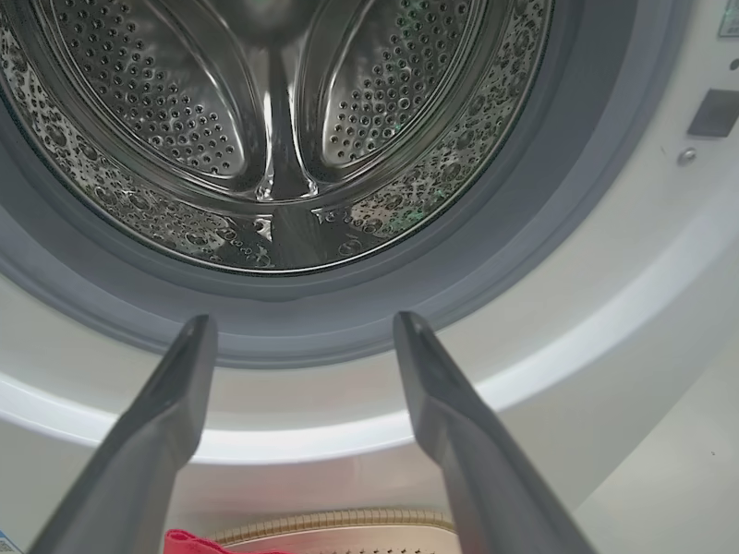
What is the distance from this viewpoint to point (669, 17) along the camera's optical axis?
177 mm

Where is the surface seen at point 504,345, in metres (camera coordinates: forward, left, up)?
(0.300, -0.083, -0.043)

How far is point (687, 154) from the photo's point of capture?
228mm

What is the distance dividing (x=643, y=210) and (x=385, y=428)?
0.658 feet

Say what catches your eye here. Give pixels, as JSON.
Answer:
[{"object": "perforated steel drum", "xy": [270, 109]}]

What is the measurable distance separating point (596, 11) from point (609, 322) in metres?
0.172

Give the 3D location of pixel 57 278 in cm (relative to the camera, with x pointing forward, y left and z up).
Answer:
(20.3, 15.3, -0.2)

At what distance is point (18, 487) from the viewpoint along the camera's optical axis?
28.6 cm

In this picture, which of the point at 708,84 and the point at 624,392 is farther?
the point at 624,392

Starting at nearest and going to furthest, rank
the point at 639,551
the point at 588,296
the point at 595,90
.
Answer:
the point at 595,90 < the point at 588,296 < the point at 639,551

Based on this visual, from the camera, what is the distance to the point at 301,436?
31.6cm

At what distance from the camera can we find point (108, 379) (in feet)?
0.848

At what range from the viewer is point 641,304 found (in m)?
0.277

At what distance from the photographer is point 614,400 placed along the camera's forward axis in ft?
1.108

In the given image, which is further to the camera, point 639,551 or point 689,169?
point 639,551

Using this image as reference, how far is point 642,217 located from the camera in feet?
0.817

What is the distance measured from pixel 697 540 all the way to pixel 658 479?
0.072m

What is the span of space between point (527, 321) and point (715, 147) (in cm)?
12.6
